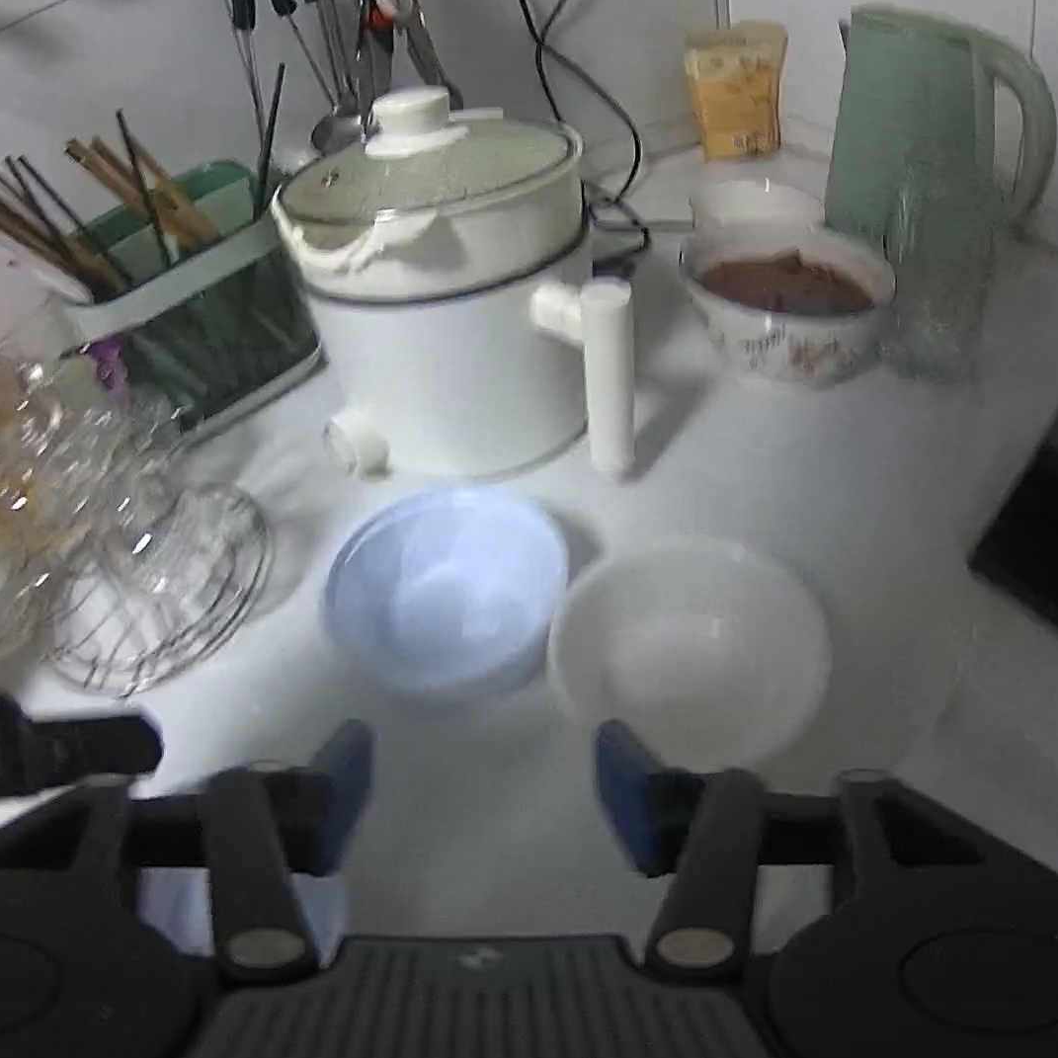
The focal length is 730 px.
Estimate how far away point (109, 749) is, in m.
0.155
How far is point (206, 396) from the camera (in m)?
0.508
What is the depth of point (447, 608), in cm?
38.5
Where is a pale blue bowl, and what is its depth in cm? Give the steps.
Pixel: (447, 599)
Edge pixels: (446, 488), (446, 699)
Size in the image = 699 - 488 = 211 px
Physical size ≈ 10.9 cm
Distance from the camera = focal length × physical size / size in the image = 730 × 10.9 / 211 = 37.7 cm
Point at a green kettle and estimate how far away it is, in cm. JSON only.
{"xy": [936, 120], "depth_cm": 40.6}
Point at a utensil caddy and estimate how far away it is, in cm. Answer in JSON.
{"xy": [186, 287], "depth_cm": 44.5}
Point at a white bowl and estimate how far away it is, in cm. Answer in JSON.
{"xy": [690, 633], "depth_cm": 34.8}
